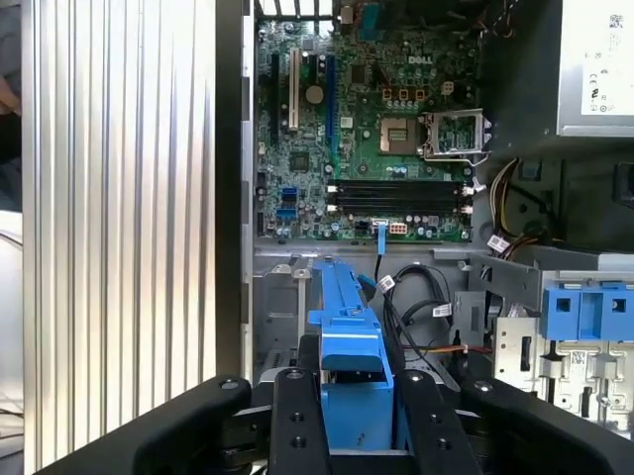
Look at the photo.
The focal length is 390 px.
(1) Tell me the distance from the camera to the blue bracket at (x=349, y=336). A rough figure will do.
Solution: 14cm
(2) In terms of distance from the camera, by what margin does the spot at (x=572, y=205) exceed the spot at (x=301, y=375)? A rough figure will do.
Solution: 32cm
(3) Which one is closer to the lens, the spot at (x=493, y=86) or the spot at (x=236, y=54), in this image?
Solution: The spot at (x=236, y=54)
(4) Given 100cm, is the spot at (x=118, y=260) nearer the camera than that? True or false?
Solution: True
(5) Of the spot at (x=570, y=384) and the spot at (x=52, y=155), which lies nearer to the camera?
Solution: The spot at (x=570, y=384)
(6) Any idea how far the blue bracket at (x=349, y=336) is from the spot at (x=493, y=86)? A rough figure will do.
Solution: 38cm
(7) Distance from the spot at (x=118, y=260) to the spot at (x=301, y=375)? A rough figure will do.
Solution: 42cm
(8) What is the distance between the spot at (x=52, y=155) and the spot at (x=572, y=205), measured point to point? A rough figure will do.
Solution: 61cm
